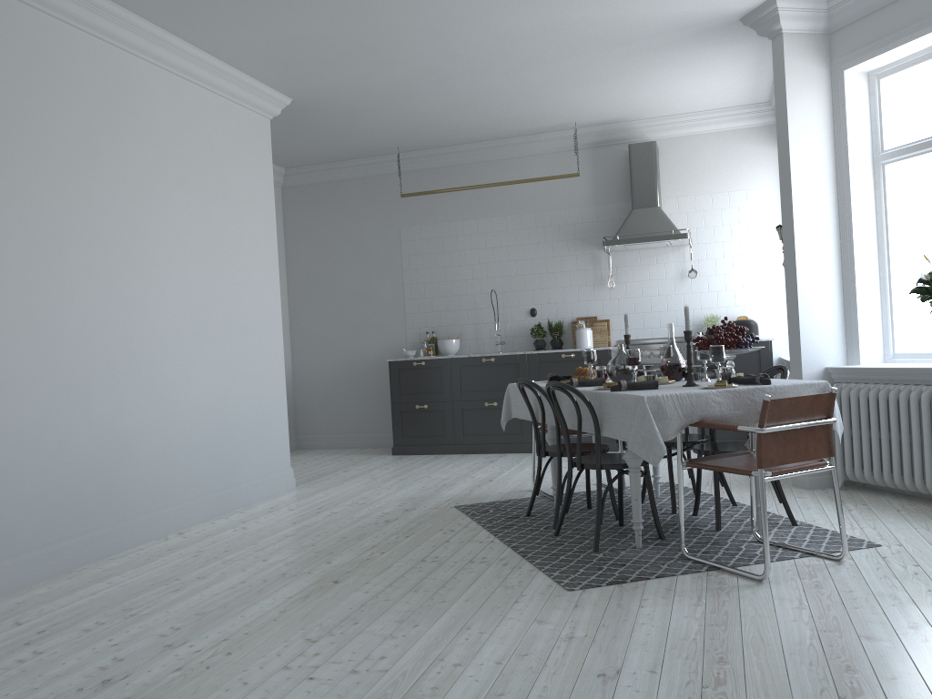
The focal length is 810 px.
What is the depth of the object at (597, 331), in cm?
856.2
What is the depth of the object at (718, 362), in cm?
422.2
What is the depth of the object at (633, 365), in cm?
449.8
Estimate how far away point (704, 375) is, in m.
4.891
